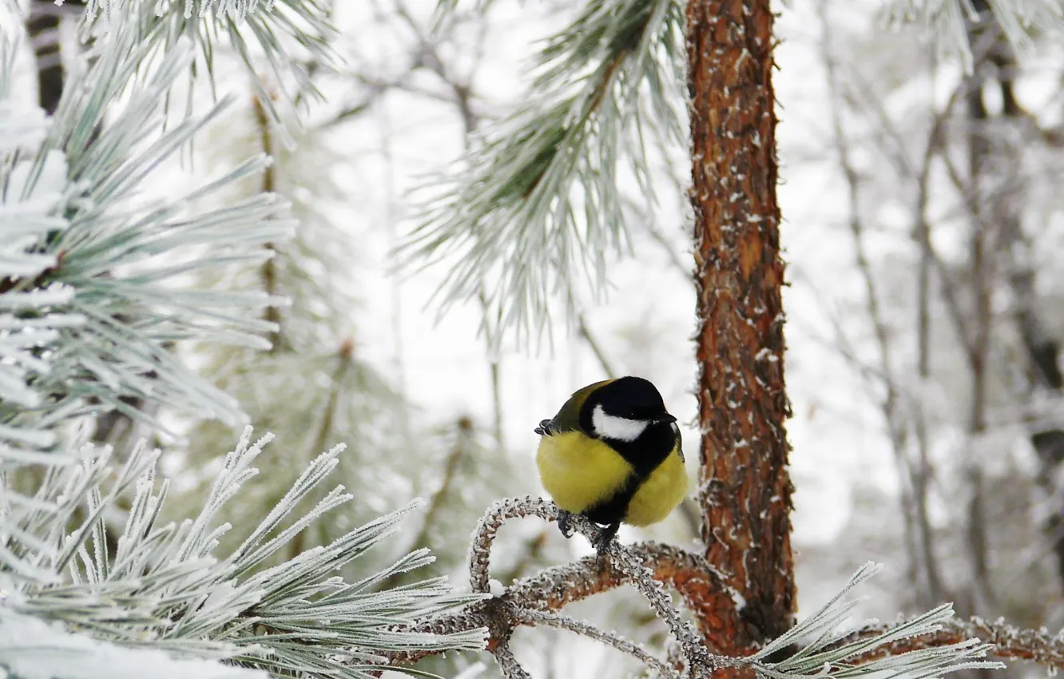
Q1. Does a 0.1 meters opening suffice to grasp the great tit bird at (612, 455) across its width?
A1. Yep.

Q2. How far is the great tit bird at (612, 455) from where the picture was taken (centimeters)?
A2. 64.1

